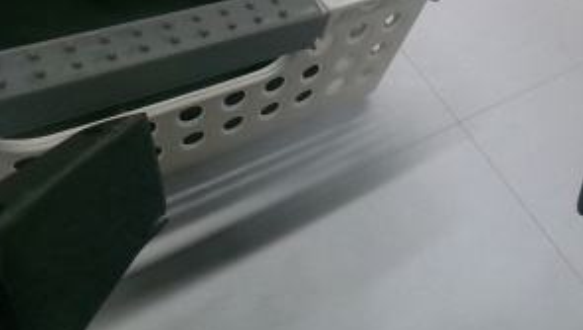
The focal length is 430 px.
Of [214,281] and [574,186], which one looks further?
[574,186]

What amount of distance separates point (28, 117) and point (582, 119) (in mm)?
235

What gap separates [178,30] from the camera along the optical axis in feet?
0.31

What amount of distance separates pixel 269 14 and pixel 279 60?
0.110ft

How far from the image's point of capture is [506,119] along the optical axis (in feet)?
0.66

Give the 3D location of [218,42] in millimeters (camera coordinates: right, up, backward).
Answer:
(-15, 26, -94)

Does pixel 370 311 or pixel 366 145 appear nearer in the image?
pixel 370 311

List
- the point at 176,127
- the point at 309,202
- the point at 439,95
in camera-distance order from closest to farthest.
1. the point at 176,127
2. the point at 309,202
3. the point at 439,95

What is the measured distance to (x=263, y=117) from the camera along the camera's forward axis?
16.1 centimetres

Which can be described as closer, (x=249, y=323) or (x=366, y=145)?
(x=249, y=323)

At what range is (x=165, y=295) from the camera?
5.75 inches

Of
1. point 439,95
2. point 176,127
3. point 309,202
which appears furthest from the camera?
point 439,95

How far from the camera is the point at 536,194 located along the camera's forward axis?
0.598 ft

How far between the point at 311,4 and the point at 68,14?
0.12 metres

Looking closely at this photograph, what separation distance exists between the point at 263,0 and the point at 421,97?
0.402ft

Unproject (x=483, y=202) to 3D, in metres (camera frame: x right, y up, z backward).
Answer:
(0.083, -0.016, -0.177)

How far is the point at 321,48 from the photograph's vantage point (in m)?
0.14

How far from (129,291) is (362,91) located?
119 millimetres

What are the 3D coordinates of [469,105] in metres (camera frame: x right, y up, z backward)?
(0.088, 0.029, -0.202)

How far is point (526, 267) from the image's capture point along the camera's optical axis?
165mm

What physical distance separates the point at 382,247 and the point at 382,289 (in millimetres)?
16

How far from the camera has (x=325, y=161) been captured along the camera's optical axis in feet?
0.58

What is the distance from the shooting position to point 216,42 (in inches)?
3.68
